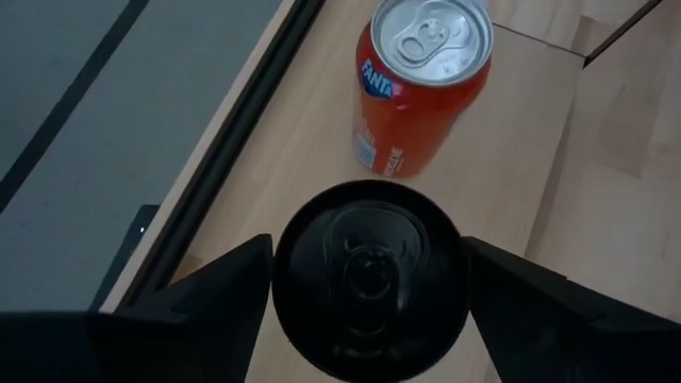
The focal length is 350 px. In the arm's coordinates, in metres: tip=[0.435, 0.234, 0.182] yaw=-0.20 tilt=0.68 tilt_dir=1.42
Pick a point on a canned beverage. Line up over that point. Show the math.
Canned beverage: at (424, 46)
Spot straight below the gripper: (374, 255)
Gap right in the image ≈ 0.024 m
Gap up in the image ≈ 0.092 m
Image right, in the arm's axes = (cos(yaw), sin(yaw)) = (cos(-0.20), sin(-0.20)) = (0.980, -0.199)
Image up, in the arm's axes = (-sin(yaw), cos(yaw)) = (0.199, 0.980)
Move = gap right × image right + gap up × image up = 0.024 × (0.980, -0.199) + 0.092 × (0.199, 0.980) = (0.042, 0.085) m
New position = tip + move = (0.435, 0.234) + (0.042, 0.085) = (0.477, 0.319) m
Distance to move = √(0.042² + 0.085²) = 0.095 m
Lined up already (within 0.02 m)? 0.095 ≥ 0.02, so no
